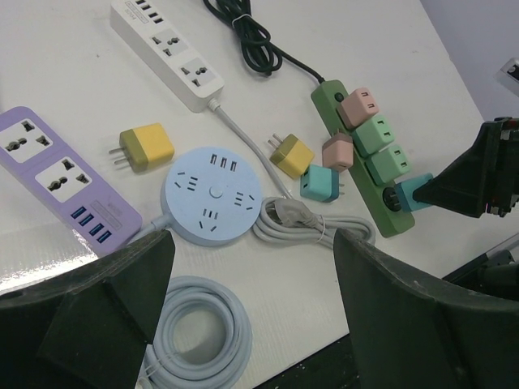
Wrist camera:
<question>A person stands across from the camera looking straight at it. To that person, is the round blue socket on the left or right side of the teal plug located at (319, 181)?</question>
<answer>right</answer>
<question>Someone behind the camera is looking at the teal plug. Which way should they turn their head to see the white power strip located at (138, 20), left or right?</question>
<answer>left</answer>
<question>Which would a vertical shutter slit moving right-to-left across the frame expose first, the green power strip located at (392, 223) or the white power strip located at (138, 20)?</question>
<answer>the green power strip</answer>
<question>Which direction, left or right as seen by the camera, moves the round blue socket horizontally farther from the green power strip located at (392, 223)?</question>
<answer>left</answer>
